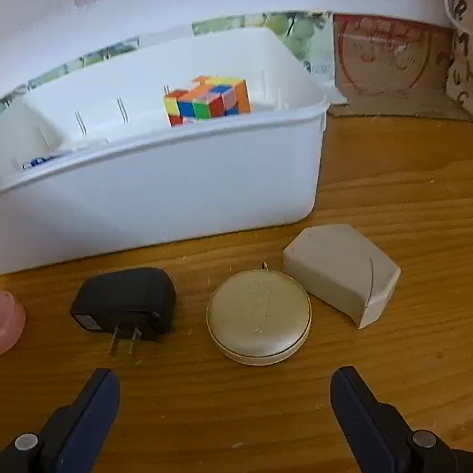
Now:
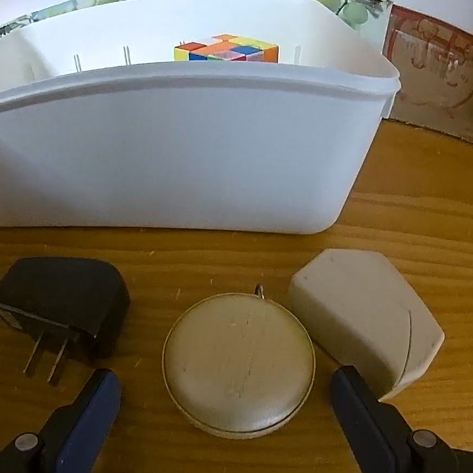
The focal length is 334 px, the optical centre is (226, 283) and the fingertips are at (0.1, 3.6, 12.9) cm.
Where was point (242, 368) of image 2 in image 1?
[261, 317]
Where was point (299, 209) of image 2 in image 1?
[282, 207]
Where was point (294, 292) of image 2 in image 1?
[287, 261]
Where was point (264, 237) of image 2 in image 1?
[263, 231]
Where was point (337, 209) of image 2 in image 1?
[311, 201]
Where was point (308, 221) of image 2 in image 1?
[291, 214]
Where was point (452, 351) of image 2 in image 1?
[418, 284]
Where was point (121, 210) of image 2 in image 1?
[154, 232]
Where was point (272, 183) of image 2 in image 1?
[257, 192]
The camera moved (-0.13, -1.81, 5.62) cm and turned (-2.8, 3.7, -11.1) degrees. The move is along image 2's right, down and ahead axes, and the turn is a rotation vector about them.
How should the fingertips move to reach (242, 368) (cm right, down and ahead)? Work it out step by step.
Same point in image 1: (261, 317)
Lens distortion: small
Corrected for the turn = (261, 317) rotated by (2.8, -3.7, 11.1) degrees = (234, 305)
Disparity in y = 305 - 368 = -63 px
Pixels from centre = 305 - 283 = 22 px
Depth = (focal length * move down - pixels from centre * move ahead) / disparity = (334 * (-1.81) - 22 * 5.62) / (-63) = (-604.54 - 123.64) / (-63) = -728.18 / (-63) = 11.6 cm
Right of the camera = (x - centre x) * depth / focal length = (242 - 226) * 11.6 / 334 = 0.6 cm
Down from the camera = (y - centre y) * depth / focal length = (368 - 283) * 11.6 / 334 = 3.0 cm
Offset = (right, down, depth) - fingertips = (0.6, 3.0, 11.6) - (0.1, 3.6, 12.9) = (0.5, -0.6, -1.3) cm
Is that point where the fingertips would close? yes
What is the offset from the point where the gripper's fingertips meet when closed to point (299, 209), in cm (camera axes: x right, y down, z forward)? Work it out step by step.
Same point in image 1: (282, 207)
Lens distortion: small
Corrected for the turn = (282, 207) rotated by (2.8, -3.7, 11.1) degrees = (276, 201)
Disparity in x = 276 - 299 = -23 px
Pixels from centre = 276 - 226 = 50 px
Depth = (focal length * move right - pixels from centre * move ahead) / disparity = (334 * (-0.13) - 50 * 5.62) / (-23) = (-43.42 - 281) / (-23) = -324.42 / (-23) = 14.1 cm
Right of the camera = (x - centre x) * depth / focal length = (299 - 226) * 14.1 / 334 = 3.1 cm
Down from the camera = (y - centre y) * depth / focal length = (209 - 283) * 14.1 / 334 = -3.1 cm
Offset = (right, down, depth) - fingertips = (3.1, -3.1, 14.1) - (0.1, 3.6, 12.9) = (3.0, -6.7, 1.2) cm
Is that point where the fingertips would close? no
